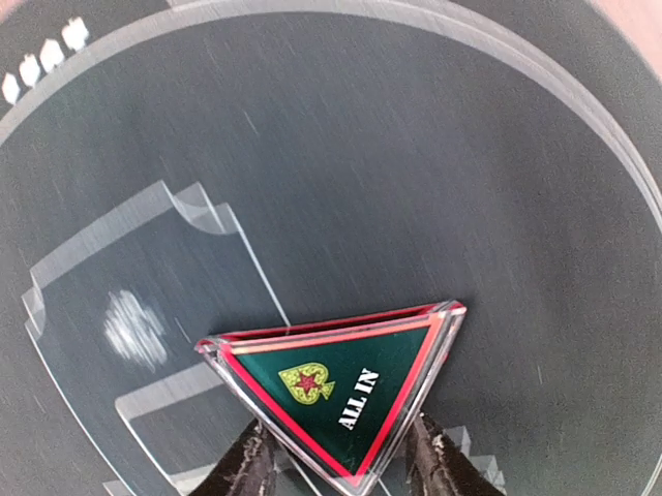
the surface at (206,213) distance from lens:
87 mm
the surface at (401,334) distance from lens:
85 mm
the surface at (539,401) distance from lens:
98 mm
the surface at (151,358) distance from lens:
88 mm
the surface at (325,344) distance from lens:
83 mm
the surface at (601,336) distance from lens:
98 mm
